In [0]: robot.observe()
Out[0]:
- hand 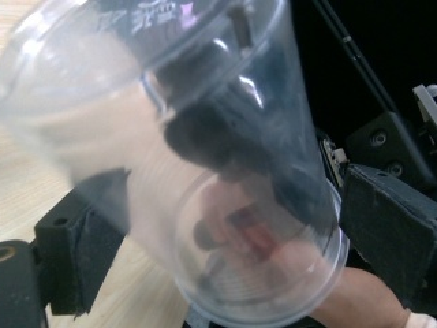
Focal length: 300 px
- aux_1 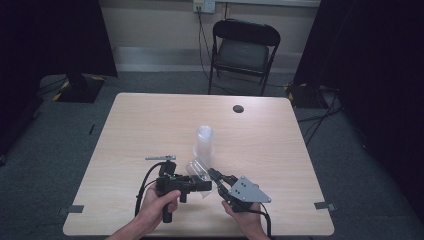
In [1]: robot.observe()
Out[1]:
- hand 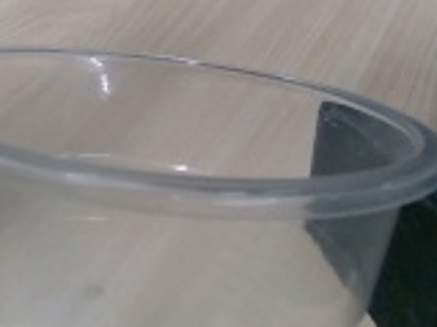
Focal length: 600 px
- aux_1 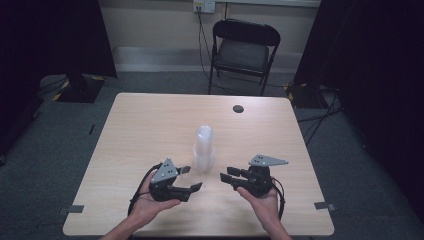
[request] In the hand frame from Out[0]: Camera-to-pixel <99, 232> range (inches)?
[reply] 3.1 inches
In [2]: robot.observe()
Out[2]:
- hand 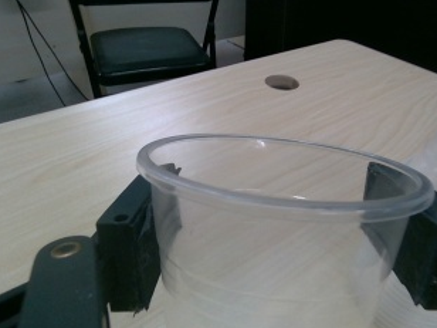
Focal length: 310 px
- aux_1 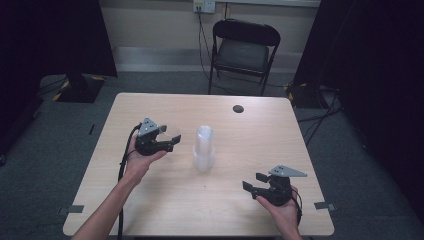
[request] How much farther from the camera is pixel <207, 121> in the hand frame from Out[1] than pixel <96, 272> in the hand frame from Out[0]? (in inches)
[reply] 2.1 inches
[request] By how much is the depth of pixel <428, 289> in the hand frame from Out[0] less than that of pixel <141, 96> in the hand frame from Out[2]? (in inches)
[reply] 12.8 inches
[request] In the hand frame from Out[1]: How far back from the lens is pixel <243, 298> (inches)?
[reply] 2.6 inches
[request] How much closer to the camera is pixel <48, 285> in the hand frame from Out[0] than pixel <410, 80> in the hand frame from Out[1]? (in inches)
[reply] 10.3 inches
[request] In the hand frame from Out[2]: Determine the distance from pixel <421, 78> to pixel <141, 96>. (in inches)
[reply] 16.7 inches
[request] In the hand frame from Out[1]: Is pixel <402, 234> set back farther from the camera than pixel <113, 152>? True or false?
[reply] false
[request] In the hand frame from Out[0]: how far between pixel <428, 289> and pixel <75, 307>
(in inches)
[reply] 3.2 inches
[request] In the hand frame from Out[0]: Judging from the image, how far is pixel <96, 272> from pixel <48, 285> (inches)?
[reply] 0.5 inches
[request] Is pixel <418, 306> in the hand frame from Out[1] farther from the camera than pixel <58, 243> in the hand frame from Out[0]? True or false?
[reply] true
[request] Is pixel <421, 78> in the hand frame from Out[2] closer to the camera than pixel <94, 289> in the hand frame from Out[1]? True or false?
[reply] false
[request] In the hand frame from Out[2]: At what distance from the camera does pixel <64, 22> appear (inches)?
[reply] 46.7 inches
